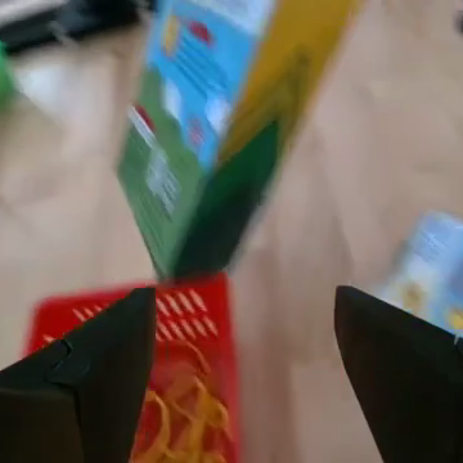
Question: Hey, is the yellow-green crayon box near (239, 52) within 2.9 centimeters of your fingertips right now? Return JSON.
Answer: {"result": false}

